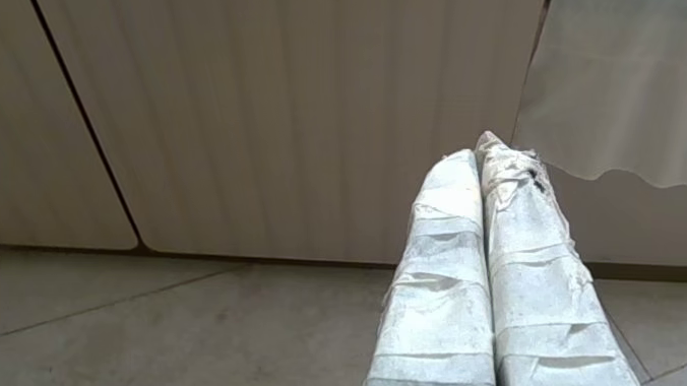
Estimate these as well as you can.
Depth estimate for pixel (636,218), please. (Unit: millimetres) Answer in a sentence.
It's about 736 millimeters away.
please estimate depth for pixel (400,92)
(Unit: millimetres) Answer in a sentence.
I'd estimate 612 millimeters.
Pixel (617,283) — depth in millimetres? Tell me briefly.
Depth: 844 millimeters.
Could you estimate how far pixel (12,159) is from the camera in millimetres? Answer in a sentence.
Its depth is about 744 millimeters.
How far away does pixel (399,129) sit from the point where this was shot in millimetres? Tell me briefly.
Looks like 648 millimeters.
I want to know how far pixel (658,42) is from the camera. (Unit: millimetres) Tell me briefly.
542 millimeters from the camera.
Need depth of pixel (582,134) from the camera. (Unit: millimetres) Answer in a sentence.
Its depth is about 625 millimeters.
